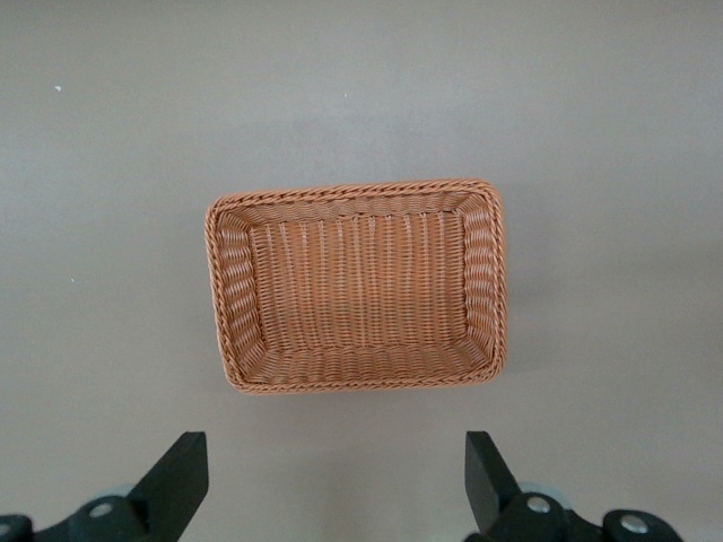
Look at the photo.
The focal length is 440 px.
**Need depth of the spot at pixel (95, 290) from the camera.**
Roughly 57.8 cm

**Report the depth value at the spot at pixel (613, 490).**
Roughly 59.8 cm

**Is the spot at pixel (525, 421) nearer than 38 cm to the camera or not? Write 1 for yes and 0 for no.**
0

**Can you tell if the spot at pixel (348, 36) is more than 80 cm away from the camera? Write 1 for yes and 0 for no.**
0

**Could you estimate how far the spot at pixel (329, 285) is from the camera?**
Roughly 57.1 cm

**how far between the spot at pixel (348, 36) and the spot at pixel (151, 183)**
Roughly 30.5 cm

